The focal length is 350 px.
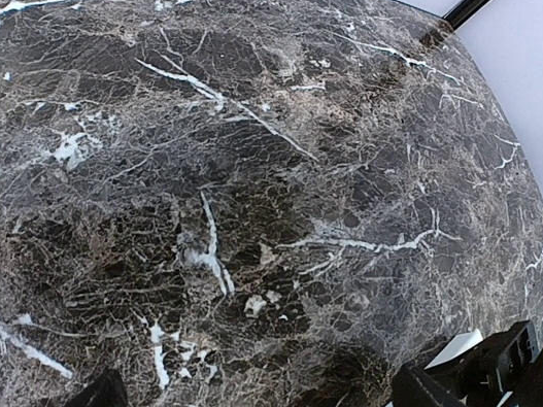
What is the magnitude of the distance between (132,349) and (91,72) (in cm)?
19.7

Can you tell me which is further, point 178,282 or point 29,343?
point 178,282

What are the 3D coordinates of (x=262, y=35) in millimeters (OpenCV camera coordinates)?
(-8, -166, 324)

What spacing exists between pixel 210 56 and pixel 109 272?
198 mm

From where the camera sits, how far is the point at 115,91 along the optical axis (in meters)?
0.23

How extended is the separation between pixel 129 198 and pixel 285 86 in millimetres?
176

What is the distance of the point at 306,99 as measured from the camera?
12.40 inches

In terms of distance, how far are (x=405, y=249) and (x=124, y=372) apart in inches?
9.80

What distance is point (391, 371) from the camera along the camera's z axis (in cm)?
25.2

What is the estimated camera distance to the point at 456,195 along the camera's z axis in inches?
14.80

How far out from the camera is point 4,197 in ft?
0.57

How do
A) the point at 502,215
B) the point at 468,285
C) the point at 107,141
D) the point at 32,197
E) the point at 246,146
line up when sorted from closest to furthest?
1. the point at 32,197
2. the point at 107,141
3. the point at 246,146
4. the point at 468,285
5. the point at 502,215

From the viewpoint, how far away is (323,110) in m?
0.32

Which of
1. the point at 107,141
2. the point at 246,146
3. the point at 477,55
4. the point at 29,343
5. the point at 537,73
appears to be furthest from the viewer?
the point at 477,55

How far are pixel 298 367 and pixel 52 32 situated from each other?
0.32 m

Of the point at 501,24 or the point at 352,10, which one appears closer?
the point at 352,10

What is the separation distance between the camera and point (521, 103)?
0.59 m

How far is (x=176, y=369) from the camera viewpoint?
18.8 cm

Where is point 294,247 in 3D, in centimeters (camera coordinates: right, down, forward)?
(1.6, 3.2, 25.3)

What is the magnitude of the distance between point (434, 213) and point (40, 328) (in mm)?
355

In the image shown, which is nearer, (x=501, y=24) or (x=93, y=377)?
(x=93, y=377)

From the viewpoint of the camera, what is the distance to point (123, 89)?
0.24 meters

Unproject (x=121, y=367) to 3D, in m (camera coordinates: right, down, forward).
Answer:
(-0.085, 0.094, 0.174)
